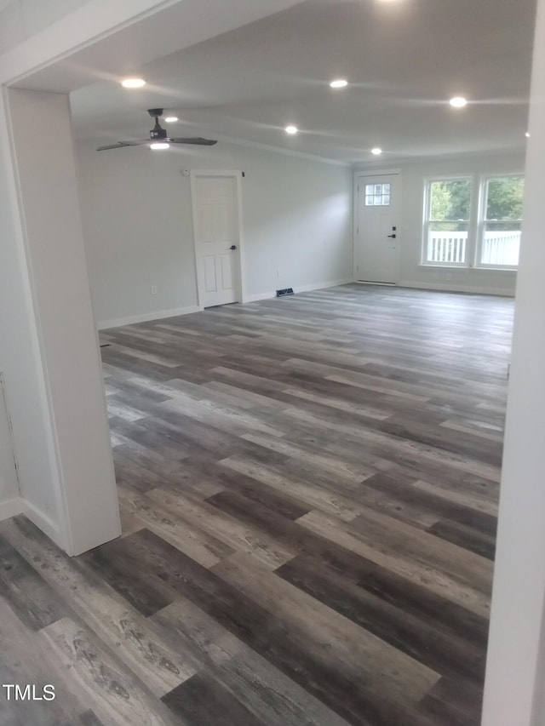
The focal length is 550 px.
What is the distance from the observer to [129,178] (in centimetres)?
742

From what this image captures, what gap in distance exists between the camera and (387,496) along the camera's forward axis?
3006 millimetres

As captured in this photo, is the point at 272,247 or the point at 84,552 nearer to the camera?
the point at 84,552

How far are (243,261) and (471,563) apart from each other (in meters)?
7.18

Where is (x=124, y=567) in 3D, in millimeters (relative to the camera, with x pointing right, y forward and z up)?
(-659, 2467, -912)

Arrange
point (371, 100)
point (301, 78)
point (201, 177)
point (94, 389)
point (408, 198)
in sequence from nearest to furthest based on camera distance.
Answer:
point (94, 389) < point (301, 78) < point (371, 100) < point (201, 177) < point (408, 198)

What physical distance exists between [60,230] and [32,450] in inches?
43.6

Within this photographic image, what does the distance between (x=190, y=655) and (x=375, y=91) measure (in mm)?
4364

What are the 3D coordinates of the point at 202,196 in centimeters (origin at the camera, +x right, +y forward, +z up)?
(-106, 837, 253)

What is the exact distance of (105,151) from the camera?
7.09 m

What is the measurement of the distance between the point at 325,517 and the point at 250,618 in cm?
79

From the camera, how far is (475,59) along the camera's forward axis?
361cm

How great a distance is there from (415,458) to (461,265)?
278 inches

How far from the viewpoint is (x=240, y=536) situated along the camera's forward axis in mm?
2684

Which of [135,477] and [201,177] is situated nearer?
[135,477]

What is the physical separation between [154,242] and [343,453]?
209 inches

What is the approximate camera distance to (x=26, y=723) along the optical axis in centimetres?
174

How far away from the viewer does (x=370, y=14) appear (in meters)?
2.75

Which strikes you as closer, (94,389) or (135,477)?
(94,389)

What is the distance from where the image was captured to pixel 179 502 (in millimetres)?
3008

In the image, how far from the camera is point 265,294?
9508mm

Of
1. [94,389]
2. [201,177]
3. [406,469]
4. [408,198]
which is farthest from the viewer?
[408,198]

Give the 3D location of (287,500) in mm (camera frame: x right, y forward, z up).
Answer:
(81, 2990, -746)
